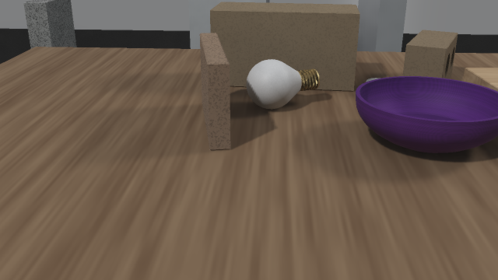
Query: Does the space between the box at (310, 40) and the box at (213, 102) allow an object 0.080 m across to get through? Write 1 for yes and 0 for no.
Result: 0
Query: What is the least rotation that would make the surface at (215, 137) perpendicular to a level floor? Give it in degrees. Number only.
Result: 0
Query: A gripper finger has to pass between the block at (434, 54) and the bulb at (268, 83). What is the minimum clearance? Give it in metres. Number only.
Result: 0.067
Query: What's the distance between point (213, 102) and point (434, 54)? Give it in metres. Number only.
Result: 0.172
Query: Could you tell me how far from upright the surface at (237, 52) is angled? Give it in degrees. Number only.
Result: 0
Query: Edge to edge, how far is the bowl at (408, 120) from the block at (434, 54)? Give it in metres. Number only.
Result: 0.045
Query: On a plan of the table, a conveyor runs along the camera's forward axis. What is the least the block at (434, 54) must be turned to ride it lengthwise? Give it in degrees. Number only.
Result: 27
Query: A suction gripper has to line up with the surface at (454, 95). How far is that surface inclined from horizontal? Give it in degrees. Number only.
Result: 71
